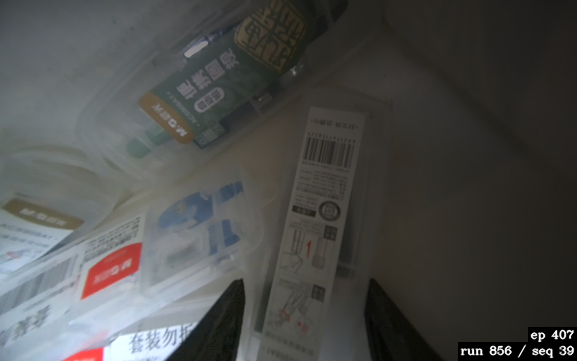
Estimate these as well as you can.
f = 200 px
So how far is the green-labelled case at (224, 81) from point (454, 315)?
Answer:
144 millimetres.
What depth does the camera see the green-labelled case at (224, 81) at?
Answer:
99 millimetres.
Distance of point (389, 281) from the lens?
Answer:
94 millimetres.
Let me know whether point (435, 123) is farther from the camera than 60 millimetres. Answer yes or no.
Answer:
Yes.
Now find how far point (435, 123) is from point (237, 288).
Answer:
118 millimetres.
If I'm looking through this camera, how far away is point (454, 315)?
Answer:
88 millimetres.
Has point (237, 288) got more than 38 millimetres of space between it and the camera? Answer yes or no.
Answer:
Yes.
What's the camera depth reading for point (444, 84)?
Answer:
103 millimetres.
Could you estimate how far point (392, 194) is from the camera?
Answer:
100 millimetres.
